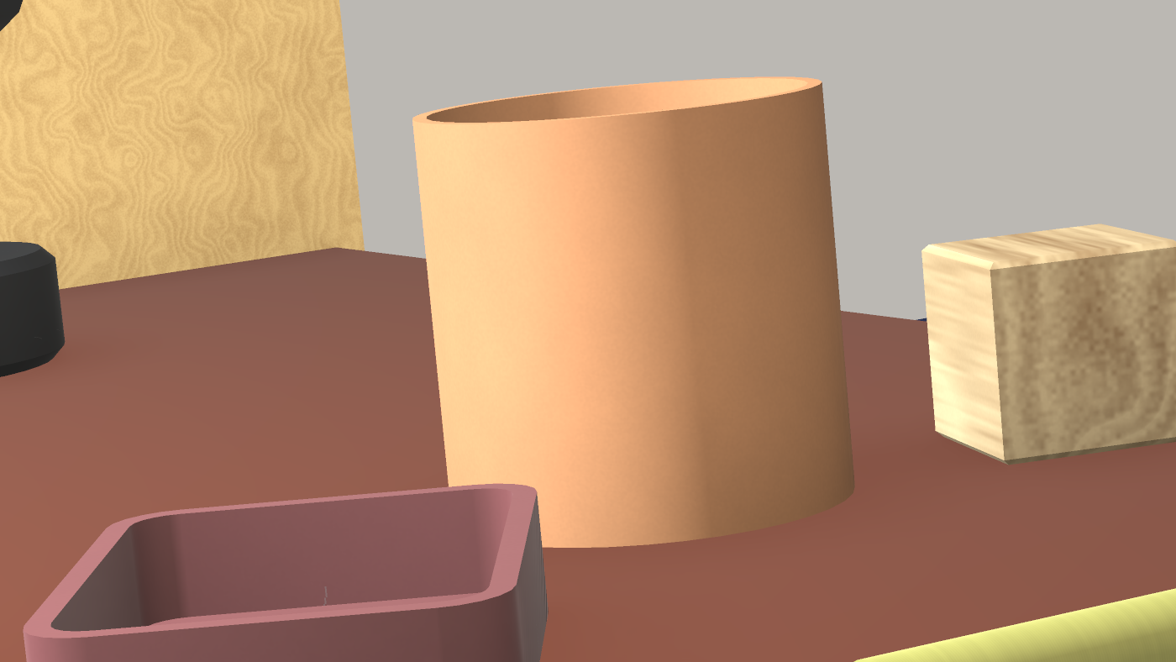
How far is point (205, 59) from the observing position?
4.146 feet

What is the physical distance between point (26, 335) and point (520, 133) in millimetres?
382

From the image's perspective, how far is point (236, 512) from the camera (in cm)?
64.0

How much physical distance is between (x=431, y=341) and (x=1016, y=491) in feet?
1.11

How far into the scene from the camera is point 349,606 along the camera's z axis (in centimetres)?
64.0

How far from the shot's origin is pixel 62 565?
2.364 ft

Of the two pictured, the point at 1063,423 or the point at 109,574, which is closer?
the point at 109,574

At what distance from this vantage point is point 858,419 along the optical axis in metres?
0.81

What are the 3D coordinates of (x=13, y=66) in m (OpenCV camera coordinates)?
(-0.211, -0.097, 1.226)

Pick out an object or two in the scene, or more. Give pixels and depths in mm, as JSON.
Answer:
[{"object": "block", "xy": [1052, 341], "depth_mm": 733}, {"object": "mug", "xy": [640, 306], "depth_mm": 679}]

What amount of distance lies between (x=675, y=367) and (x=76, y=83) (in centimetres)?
60.3

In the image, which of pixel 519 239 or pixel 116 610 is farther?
pixel 519 239

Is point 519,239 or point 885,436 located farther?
point 885,436

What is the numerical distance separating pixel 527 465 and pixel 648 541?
30mm

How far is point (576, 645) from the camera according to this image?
604 millimetres

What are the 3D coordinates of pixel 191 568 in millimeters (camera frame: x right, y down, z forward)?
(-76, 46, 642)

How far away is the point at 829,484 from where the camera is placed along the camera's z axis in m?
0.70

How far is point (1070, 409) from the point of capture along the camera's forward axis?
2.415 feet
